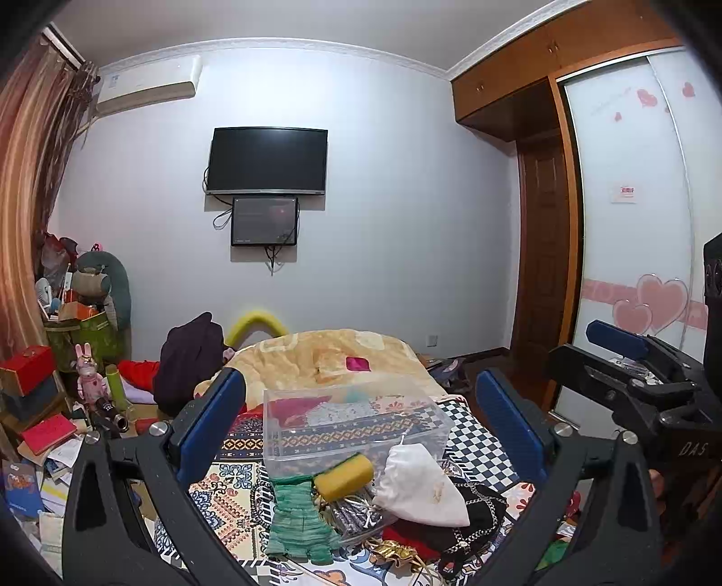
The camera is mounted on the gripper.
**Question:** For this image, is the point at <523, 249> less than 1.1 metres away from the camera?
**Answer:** No

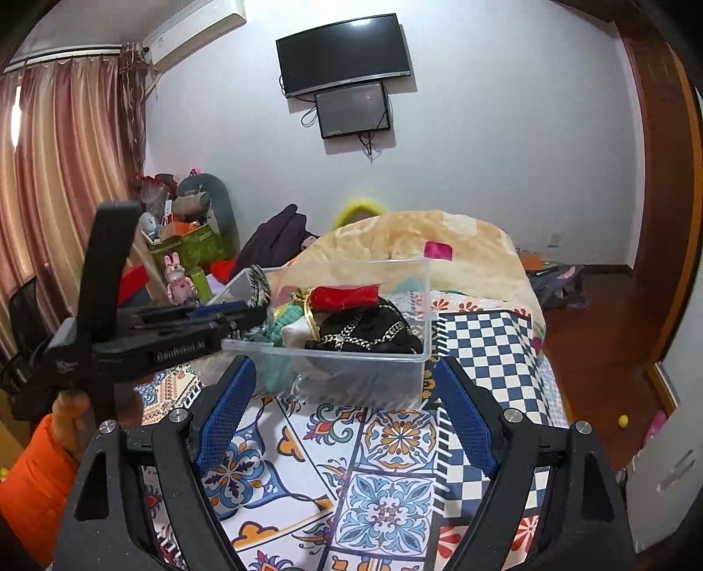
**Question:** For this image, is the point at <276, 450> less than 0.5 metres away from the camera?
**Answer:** Yes

